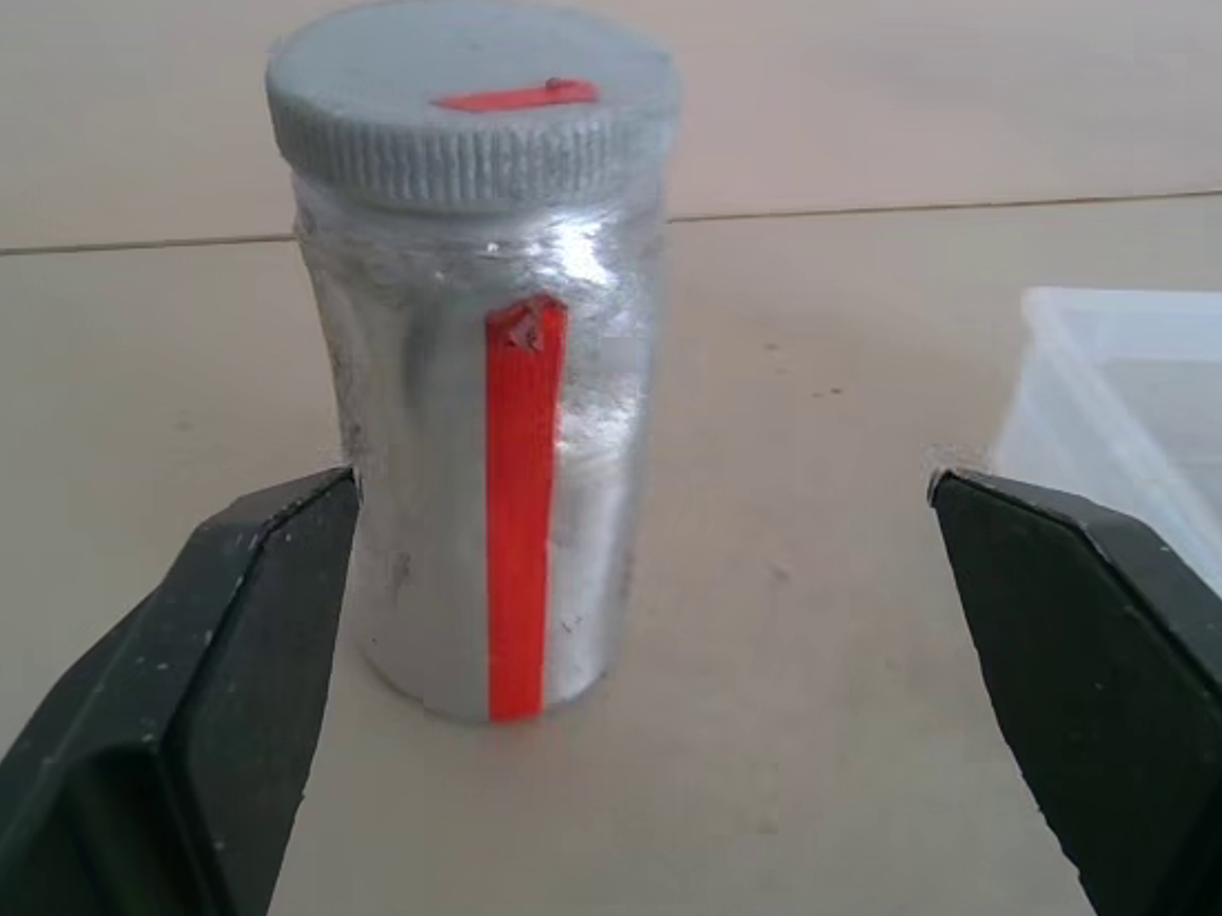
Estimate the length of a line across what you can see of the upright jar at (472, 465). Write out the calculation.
Physical size ~ 11.5 cm
Edge pixels: (472, 1), (472, 719)
Apparent size = 719 - 1 = 718 px
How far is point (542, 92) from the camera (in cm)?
9.8
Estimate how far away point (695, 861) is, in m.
0.140
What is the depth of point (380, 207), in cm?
9.8
